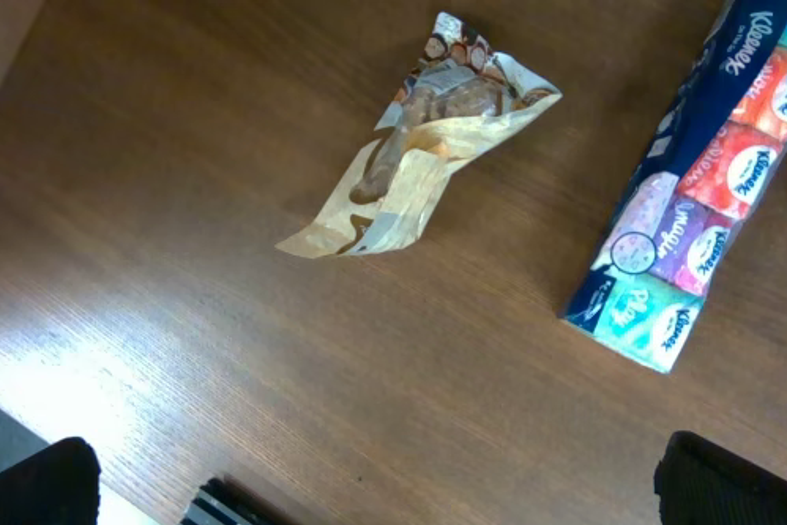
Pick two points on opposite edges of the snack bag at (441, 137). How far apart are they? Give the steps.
Real size ≈ 16.5 cm
Opposite edges: (361, 253), (500, 54)
Size in the image = sqrt((500 - 361)^2 + (253 - 54)^2) = 243 px
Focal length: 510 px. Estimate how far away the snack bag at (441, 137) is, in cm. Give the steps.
Distance = focal length * real size / size in the image = 510 * 16.5 / 243 = 34.6 cm
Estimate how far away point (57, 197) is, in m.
0.454
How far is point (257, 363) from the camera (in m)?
0.422
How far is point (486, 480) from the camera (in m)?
0.393
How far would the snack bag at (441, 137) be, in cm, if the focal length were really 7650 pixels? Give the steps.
Distance = focal length * real size / size in the image = 7650 * 16.5 / 243 = 519.4 cm
